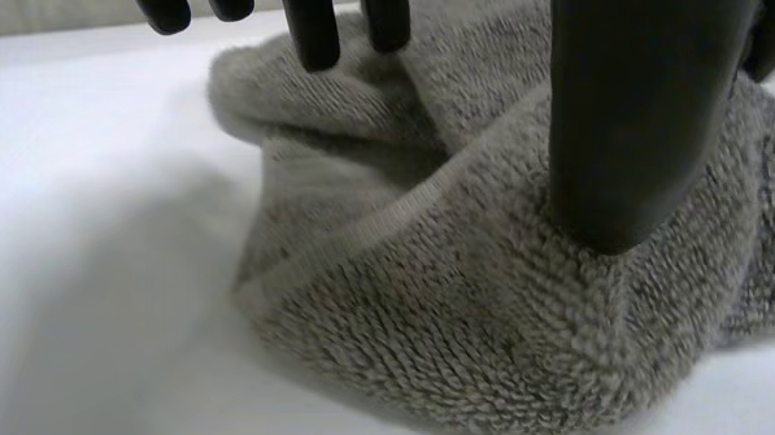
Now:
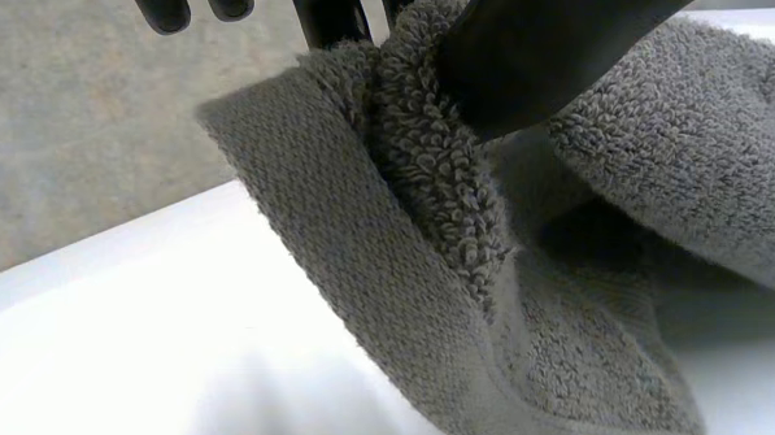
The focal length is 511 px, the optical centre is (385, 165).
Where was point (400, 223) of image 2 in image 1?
moved
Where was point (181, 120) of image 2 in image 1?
out of view
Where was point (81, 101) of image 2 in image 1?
out of view
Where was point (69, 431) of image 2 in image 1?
out of view
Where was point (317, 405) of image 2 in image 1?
out of view
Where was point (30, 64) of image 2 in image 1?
out of view
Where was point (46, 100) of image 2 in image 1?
out of view
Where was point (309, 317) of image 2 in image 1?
out of view
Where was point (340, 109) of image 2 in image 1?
moved
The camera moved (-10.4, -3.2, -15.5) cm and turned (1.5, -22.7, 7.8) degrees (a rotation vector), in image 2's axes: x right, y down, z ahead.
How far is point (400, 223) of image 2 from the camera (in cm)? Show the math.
Match in image 1: it moved, so can't triangulate
Depth by eye ≈ 9.6 cm
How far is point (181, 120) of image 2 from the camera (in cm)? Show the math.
Match in image 1: out of view, so can't triangulate
Depth by eye ≈ 67.1 cm
